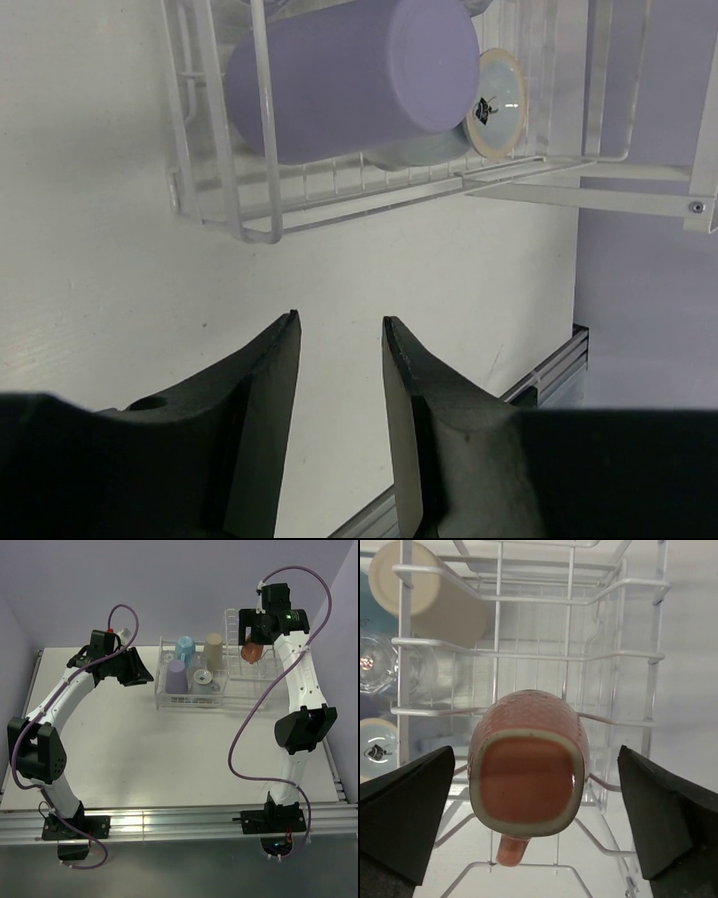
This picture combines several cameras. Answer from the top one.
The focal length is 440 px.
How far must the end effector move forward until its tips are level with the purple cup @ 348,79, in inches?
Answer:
4.1
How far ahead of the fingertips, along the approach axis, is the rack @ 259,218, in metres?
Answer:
0.164
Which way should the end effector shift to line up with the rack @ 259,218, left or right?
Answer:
left
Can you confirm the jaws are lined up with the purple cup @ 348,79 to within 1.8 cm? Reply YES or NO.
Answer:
NO.
